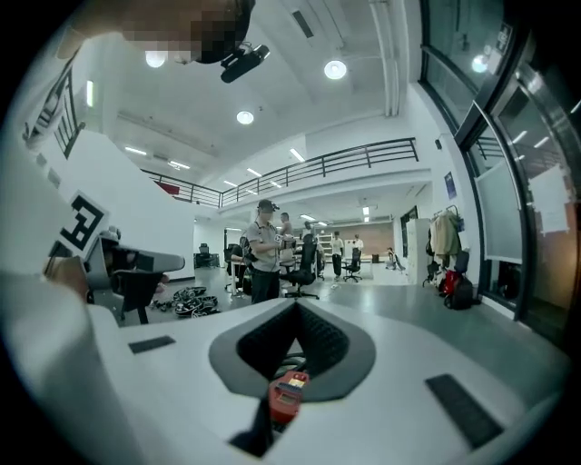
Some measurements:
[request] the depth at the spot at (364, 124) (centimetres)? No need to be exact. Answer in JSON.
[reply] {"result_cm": 342}
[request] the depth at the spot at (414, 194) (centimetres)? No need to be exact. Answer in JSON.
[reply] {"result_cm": 365}
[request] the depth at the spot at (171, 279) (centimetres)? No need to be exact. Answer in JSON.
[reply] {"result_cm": 300}
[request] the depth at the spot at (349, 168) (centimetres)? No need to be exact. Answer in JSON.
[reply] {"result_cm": 357}
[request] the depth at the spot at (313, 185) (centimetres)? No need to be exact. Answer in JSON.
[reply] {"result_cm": 375}
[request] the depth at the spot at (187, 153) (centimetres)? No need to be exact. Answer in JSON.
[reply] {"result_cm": 598}
